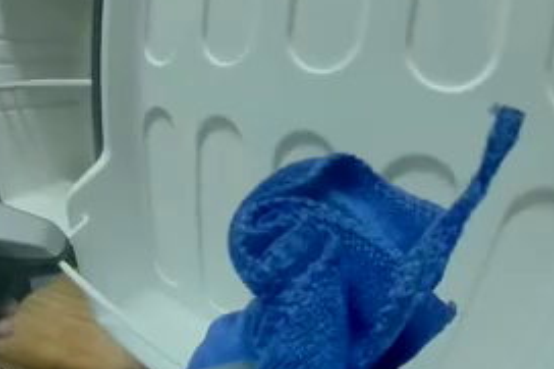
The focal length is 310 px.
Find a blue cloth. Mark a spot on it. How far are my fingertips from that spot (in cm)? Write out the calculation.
Where the fingertips would meet: pixel (293, 353), depth ≈ 10.7 cm
Blue cloth: pixel (341, 257), depth ≈ 9.0 cm
Forward = object depth - fingertip depth = 9.0 - 10.7 = -1.7 cm
Right of the fingertips ≈ 1.6 cm
Down from the fingertips ≈ -3.8 cm
Distance = sqrt(forward^2 + right^2 + down^2) = sqrt((-1.7)^2 + 1.6^2 + (-3.8)^2) = 4.5 cm
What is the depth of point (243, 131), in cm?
17.4
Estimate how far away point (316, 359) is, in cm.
7.9
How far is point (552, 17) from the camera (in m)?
0.09
